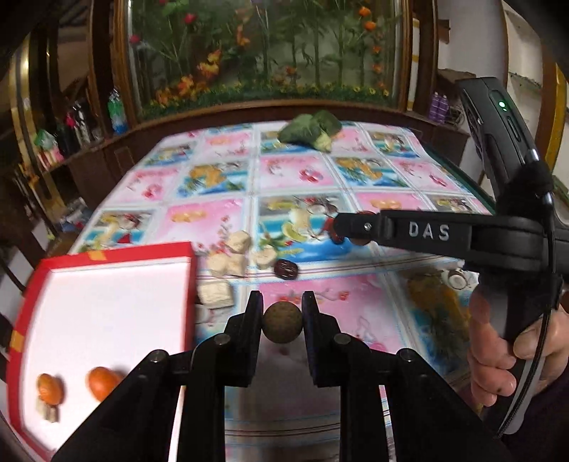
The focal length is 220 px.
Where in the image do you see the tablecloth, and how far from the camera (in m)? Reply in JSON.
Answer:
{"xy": [306, 174], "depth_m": 0.368}

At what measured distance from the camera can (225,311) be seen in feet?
0.62

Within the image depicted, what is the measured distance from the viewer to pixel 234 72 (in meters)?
0.99

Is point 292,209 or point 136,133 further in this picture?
point 136,133

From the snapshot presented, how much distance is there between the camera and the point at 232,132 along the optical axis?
1.730 feet

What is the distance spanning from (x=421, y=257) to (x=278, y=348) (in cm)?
19.6

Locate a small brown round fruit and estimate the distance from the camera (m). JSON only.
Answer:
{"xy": [283, 327], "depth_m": 0.102}

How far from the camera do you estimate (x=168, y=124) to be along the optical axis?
1065 millimetres

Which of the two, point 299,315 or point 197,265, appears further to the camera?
point 197,265

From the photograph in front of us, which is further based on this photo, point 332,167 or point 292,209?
point 332,167

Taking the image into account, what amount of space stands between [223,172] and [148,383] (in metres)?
0.38

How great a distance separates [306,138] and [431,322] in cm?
42.1

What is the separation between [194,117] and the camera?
1.07 meters

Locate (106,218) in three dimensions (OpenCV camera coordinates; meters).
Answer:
(-0.303, -0.040, 0.287)

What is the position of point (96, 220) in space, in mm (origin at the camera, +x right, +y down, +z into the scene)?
(-325, -36, 280)

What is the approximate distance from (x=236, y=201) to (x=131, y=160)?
1.34 metres

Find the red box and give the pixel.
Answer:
(28,306)

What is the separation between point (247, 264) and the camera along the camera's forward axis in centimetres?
22.9

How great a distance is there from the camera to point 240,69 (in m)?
0.98

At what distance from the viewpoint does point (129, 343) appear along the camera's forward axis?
0.488ft
